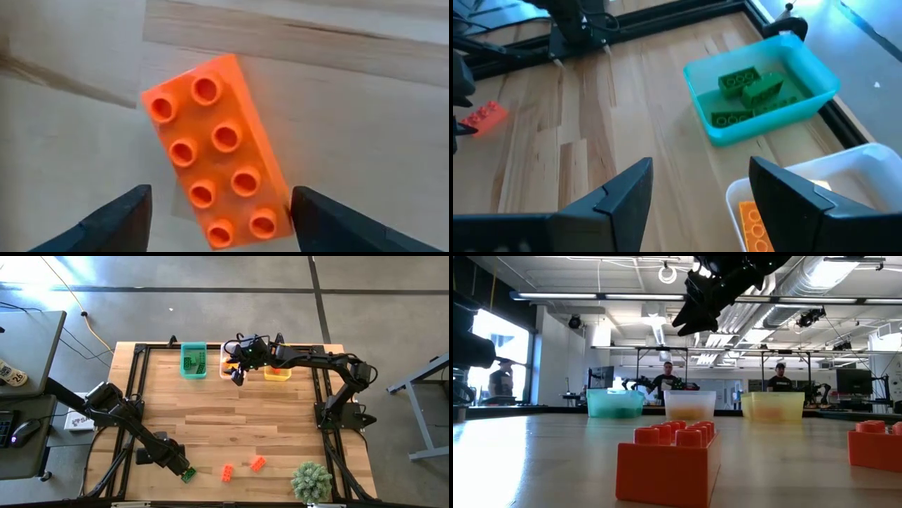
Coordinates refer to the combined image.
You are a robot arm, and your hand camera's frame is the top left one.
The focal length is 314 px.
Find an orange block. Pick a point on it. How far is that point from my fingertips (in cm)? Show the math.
Where the fingertips would meet: at (227, 200), depth ≈ 11.0 cm
Orange block: at (217, 165), depth ≈ 10.2 cm
Forward = object depth - fingertip depth = 10.2 - 11.0 = -0.8 cm
Right of the fingertips ≈ -0.4 cm
Down from the fingertips ≈ -1.3 cm
Distance = sqrt(forward^2 + right^2 + down^2) = sqrt((-0.8)^2 + (-0.4)^2 + (-1.3)^2) = 1.6 cm
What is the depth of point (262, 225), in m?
0.10
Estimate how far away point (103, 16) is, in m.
0.12
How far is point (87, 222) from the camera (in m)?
0.07
